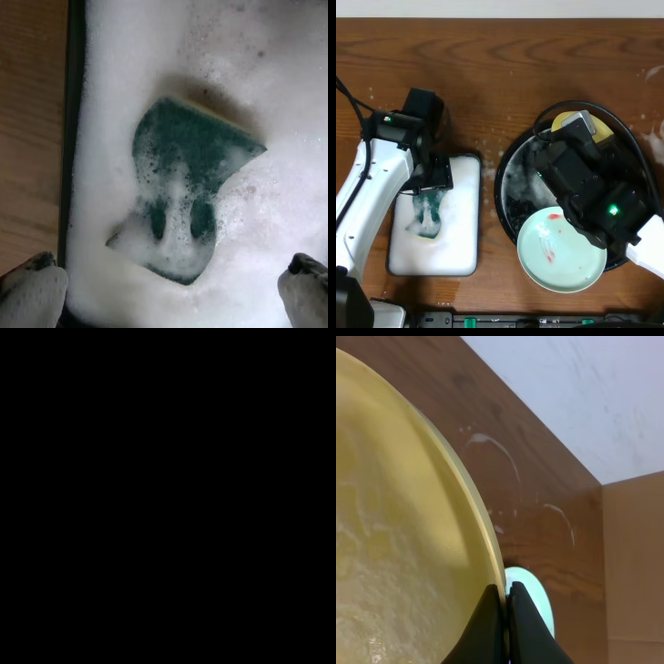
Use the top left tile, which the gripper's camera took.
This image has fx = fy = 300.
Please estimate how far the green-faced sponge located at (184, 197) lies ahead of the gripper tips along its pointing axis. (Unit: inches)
3.5 inches.

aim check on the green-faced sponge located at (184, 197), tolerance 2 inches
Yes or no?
Yes.

